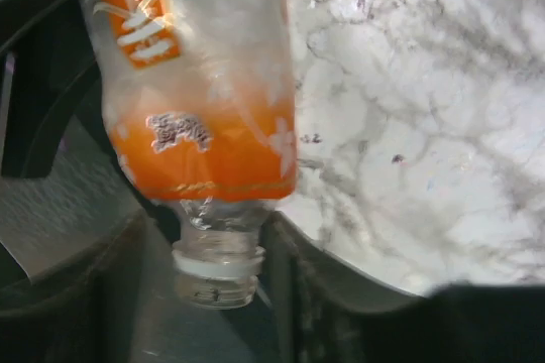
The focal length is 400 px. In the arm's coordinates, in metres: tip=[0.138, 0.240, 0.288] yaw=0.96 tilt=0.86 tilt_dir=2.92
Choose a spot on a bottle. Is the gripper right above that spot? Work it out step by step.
Bottle: at (185, 16)
Where the gripper would land: (209, 217)
Error right in the image ~ 0.010 m, ignoring height (the point only appears left of the landing spot because of the viewpoint)
Error up in the image ~ 0.063 m
Image right, in the arm's axes = (cos(yaw), sin(yaw)) = (cos(0.96), sin(0.96)) = (0.574, 0.819)
Image up, in the arm's axes = (-sin(yaw), cos(yaw)) = (-0.819, 0.574)
Move = error right * image right + error up * image up = 0.010 * (0.574, 0.819) + 0.063 * (-0.819, 0.574) = (-0.046, 0.044) m
Goal = tip + move = (0.138, 0.240) + (-0.046, 0.044) = (0.092, 0.284) m
Distance to move = sqrt((-0.046)**2 + 0.044**2) = 0.064 m
Lined up (within 0.02 m)? 0.064 >= 0.02, so no
